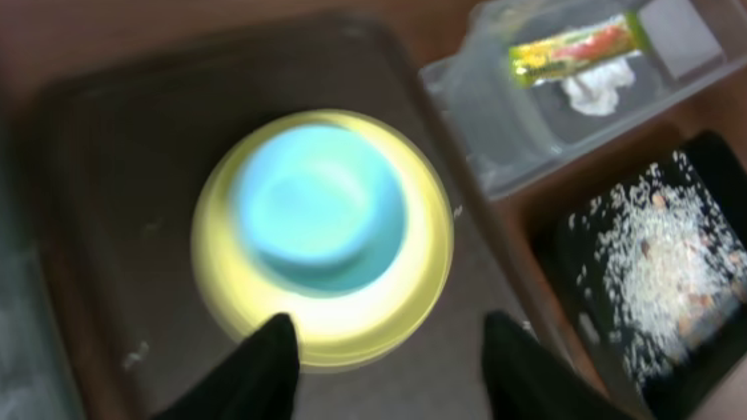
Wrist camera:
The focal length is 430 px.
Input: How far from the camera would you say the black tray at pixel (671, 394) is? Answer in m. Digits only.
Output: 0.377
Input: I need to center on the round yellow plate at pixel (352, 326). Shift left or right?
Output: left
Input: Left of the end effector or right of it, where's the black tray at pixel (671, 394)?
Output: right
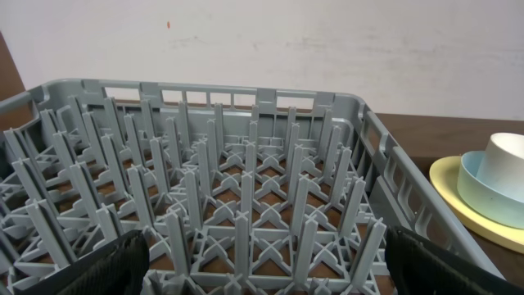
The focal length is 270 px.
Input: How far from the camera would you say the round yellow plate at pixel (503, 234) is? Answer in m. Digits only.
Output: 0.296
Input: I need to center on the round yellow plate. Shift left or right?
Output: right
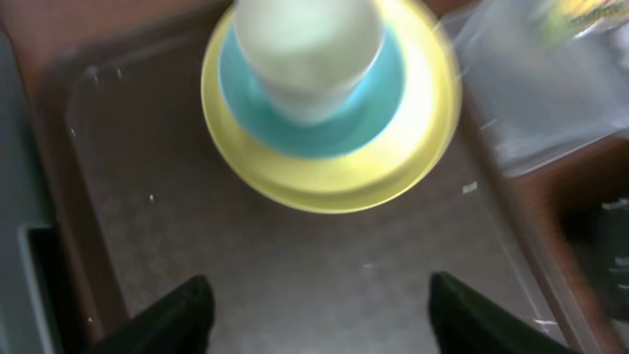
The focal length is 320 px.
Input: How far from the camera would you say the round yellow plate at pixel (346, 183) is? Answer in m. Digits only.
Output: 0.230
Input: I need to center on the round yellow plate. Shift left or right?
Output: right
